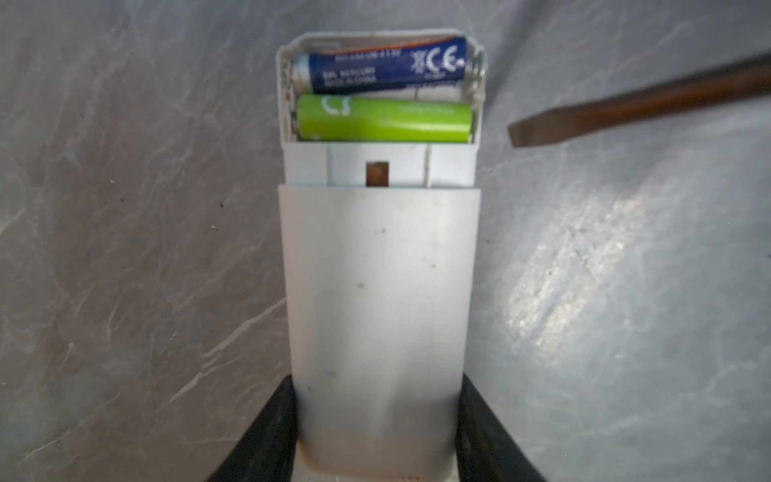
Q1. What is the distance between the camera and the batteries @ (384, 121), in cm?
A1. 6.7

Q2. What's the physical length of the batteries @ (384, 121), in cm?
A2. 4.4

